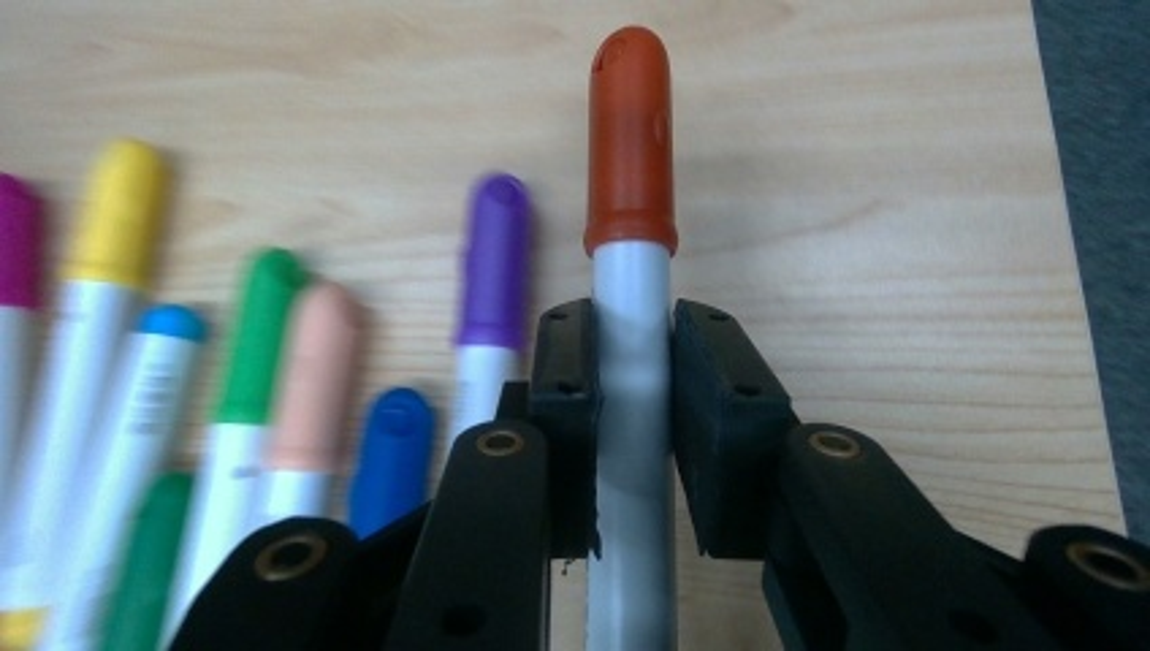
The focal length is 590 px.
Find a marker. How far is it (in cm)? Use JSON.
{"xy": [492, 305], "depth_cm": 13.9}
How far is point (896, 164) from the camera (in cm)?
15.0
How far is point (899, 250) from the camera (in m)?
0.144
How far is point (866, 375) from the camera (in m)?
0.136
